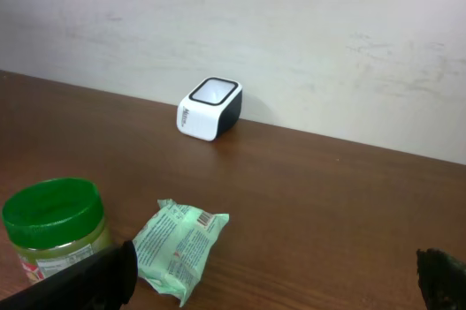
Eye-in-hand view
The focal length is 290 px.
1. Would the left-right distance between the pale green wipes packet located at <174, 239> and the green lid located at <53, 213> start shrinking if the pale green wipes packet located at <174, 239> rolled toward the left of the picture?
yes
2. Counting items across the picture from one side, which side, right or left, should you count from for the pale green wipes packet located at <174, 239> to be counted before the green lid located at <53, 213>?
right
